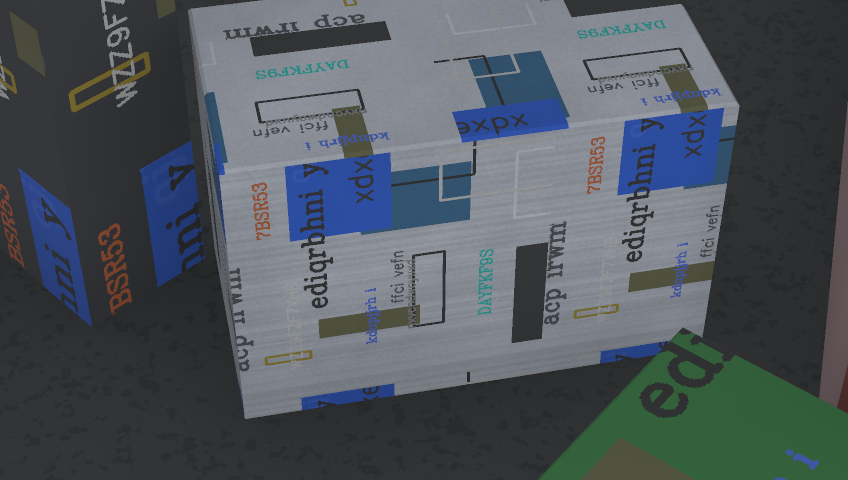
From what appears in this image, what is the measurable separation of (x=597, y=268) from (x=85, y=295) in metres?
0.131

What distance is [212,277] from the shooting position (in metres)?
0.457

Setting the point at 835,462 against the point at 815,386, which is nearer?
the point at 835,462

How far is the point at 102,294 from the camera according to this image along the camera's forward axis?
0.439 metres

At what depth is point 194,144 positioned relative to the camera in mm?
499

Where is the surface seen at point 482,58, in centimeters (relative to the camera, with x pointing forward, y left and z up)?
(39.5, -1.4, 4.2)

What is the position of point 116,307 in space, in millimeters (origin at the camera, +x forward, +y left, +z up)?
(445, 80, -18)

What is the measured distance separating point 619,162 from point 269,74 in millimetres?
83

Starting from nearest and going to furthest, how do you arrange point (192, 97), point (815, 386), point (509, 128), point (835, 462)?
1. point (835, 462)
2. point (509, 128)
3. point (815, 386)
4. point (192, 97)

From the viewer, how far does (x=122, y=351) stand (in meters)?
0.437

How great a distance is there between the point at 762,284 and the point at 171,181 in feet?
0.521

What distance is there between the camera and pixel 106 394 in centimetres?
42.6

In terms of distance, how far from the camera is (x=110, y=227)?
0.428 metres

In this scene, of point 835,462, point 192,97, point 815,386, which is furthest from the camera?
point 192,97

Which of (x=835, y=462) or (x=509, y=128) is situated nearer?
(x=835, y=462)

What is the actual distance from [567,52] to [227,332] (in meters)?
0.117

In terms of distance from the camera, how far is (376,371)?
0.418m

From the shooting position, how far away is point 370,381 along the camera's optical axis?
1.377 ft

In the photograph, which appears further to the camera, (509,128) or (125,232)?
(125,232)

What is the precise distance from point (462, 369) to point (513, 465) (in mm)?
29

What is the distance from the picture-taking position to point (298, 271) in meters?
0.390

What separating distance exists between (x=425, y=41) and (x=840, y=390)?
124 millimetres

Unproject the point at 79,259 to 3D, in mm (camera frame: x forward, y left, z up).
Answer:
(426, 86, -5)
